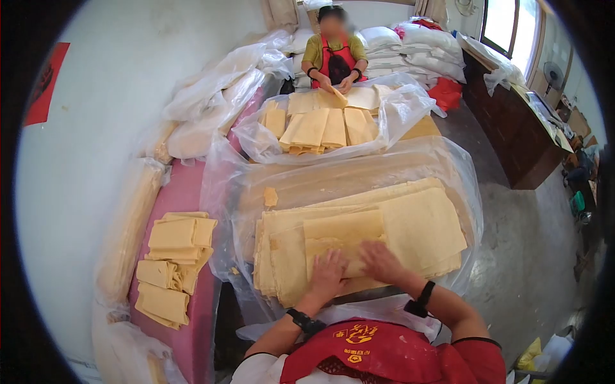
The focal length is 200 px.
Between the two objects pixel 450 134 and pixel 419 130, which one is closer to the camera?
pixel 419 130

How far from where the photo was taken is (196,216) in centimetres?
59.8

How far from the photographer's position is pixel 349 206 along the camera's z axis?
663 mm

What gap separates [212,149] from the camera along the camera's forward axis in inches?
26.51

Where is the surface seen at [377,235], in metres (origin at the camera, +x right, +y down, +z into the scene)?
(0.198, 0.126, 0.578)

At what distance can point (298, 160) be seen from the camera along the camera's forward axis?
81.8cm

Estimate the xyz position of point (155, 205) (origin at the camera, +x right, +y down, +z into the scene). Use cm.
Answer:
(-79.0, 5.0, 74.4)

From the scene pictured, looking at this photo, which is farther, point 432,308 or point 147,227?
point 147,227

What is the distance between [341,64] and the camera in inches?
44.17

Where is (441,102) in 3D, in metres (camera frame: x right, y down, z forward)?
(1.231, -0.896, 1.449)

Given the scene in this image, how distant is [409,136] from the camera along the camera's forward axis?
2.644 ft

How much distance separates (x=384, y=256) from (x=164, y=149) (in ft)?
3.544

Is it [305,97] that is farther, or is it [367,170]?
[305,97]

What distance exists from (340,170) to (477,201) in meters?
0.639

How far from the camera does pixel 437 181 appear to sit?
0.693m

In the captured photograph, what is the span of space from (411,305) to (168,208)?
104.2 cm

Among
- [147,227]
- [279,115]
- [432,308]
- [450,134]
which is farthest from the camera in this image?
[450,134]

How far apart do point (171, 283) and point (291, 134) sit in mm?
770

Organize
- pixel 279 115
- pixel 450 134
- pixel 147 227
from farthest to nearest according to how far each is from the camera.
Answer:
pixel 450 134
pixel 279 115
pixel 147 227

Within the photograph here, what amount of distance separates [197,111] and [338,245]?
0.862 metres

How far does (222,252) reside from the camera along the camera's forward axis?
2.242 feet

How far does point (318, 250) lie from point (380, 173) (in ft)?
1.333

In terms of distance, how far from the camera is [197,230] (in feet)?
1.839
